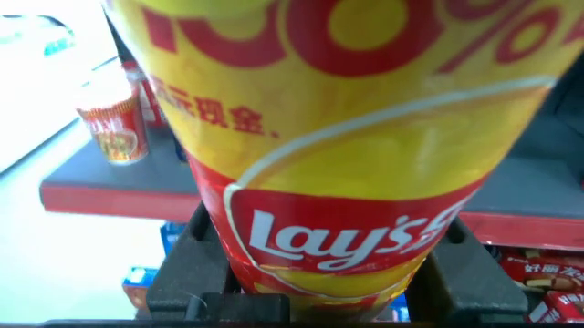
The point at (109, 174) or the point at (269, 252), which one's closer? The point at (269, 252) is the nearer one.
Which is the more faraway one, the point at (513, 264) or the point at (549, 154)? The point at (513, 264).
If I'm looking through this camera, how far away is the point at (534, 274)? About 687mm from the camera.
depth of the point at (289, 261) About 63mm.
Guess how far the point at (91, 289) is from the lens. About 1158mm.
